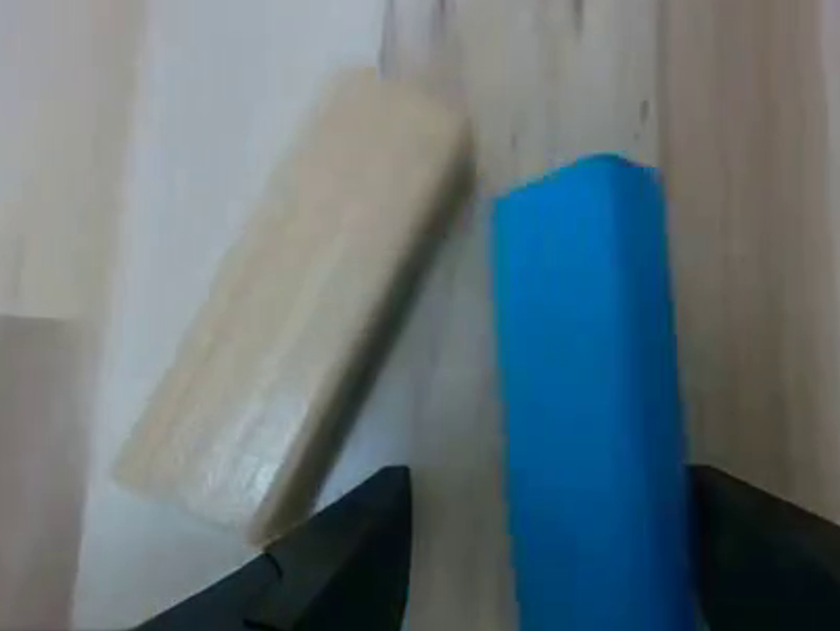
Seen from the camera, the blue bar seen at (x=588, y=427) lies at a depth of 4 inches.
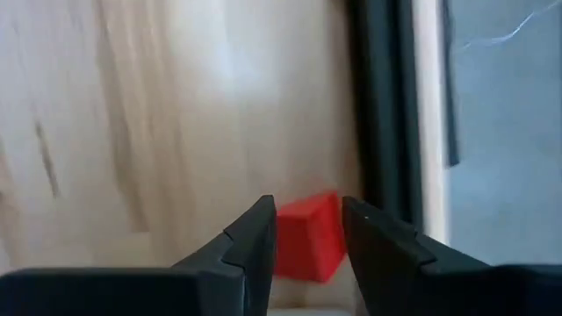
Seen from the camera, the small red block lies at a depth of 5 inches.
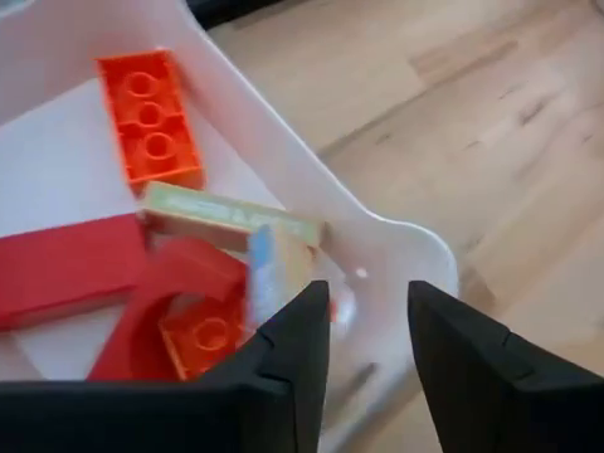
Seen from the camera, the orange brick lies at a depth of 7 inches.
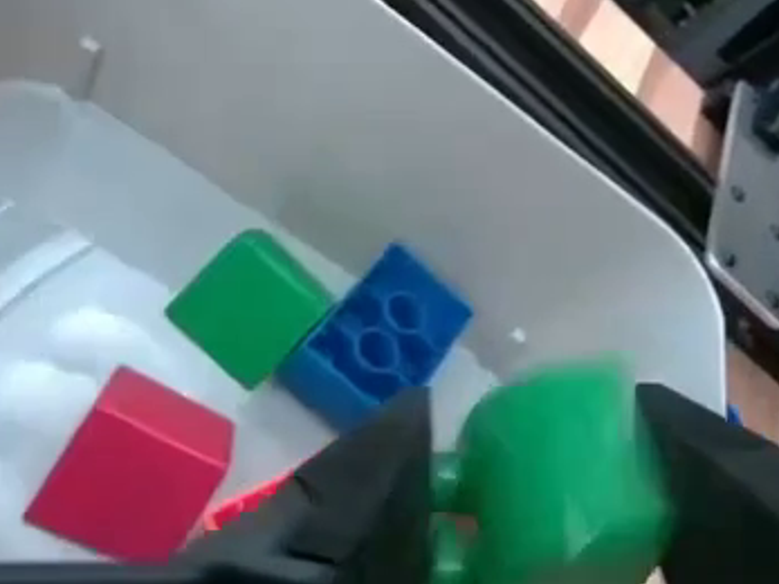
Seen from the camera, the red block seen at (x=133, y=461) lies at a depth of 6 inches.
